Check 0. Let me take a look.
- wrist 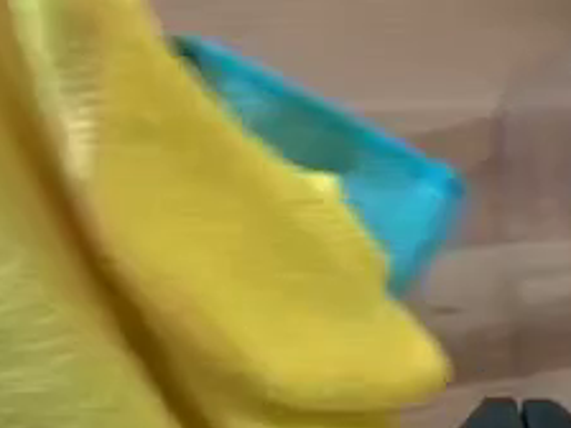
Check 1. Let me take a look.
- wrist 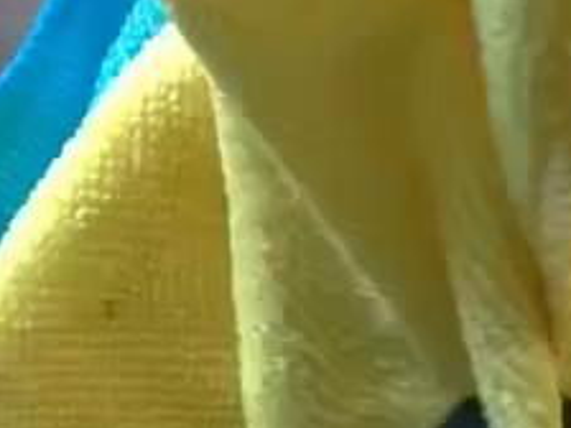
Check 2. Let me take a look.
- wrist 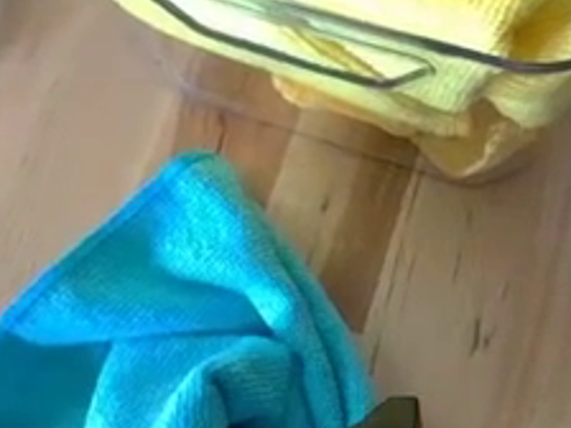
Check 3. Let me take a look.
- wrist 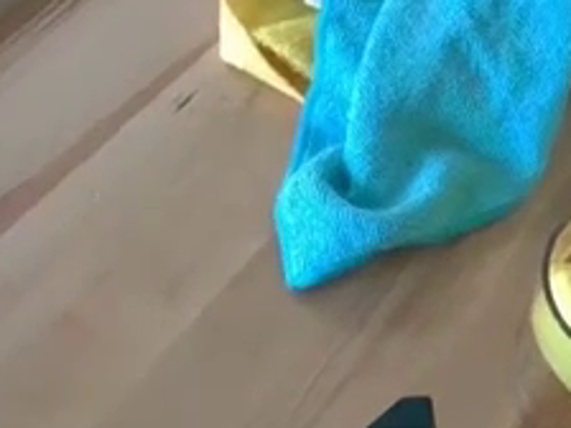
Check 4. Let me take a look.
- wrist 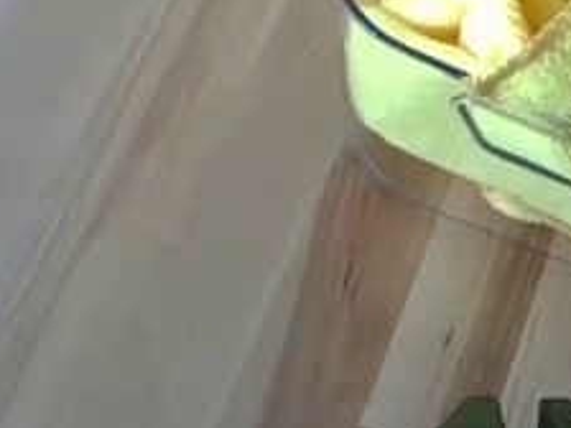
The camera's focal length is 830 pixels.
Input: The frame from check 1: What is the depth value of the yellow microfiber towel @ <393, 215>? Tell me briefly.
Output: Around 9.7 cm.
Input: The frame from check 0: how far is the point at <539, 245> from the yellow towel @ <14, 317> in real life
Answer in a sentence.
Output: That's roughly 17.4 cm.
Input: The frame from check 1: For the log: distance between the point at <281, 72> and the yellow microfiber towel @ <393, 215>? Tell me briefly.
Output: Close to 2.0 cm.
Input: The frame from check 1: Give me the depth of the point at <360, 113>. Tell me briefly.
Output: Close to 9.6 cm.
